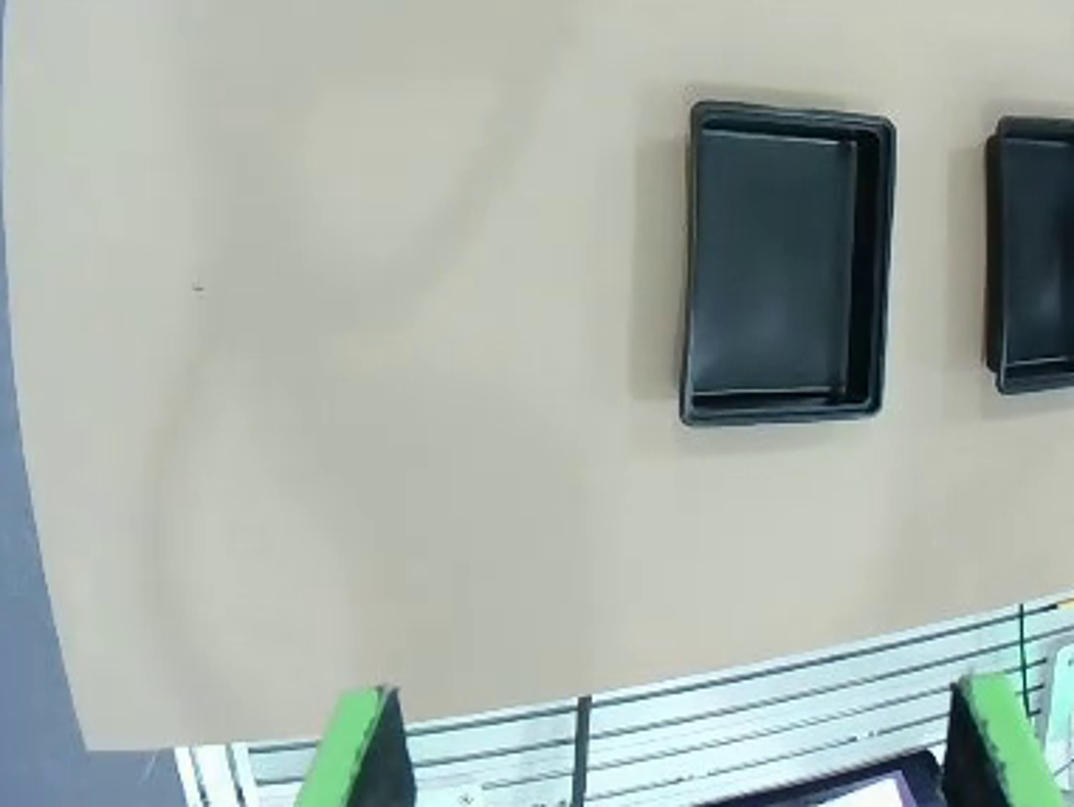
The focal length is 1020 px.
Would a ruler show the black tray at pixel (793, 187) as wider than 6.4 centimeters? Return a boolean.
True
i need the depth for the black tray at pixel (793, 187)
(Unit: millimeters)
It's about 627 millimeters away.
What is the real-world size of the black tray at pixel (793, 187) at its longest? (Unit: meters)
Probably 0.187 meters.
